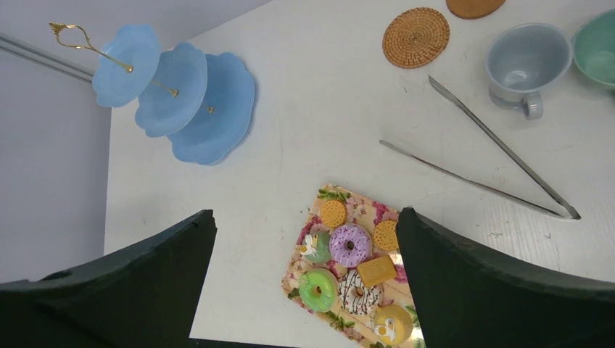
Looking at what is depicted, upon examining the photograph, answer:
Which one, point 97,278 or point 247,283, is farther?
point 247,283

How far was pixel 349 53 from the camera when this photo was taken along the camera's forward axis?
1.895 feet

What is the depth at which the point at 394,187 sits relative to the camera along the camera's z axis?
0.505m

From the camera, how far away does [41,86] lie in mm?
775

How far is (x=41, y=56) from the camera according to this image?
0.794m

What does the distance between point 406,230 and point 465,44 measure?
46.9cm

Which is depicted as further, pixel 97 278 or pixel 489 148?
pixel 489 148

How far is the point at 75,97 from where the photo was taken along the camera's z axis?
0.844m

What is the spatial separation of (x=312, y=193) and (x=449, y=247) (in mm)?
476

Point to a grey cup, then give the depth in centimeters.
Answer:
(526, 65), 41.7 centimeters

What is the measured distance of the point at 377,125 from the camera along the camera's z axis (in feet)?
1.751

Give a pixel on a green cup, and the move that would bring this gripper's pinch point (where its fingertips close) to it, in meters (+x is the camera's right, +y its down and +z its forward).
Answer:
(596, 47), offset (0.374, -0.185, 0.253)

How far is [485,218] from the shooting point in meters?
0.442

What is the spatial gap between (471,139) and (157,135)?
55.3cm

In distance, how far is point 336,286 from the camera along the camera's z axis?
0.496 m

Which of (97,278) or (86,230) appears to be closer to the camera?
(97,278)

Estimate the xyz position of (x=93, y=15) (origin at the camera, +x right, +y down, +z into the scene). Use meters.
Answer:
(-0.482, -0.362, 0.695)

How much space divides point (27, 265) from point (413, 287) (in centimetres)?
89.9

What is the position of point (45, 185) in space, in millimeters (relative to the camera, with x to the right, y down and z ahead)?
(-636, 22, 750)
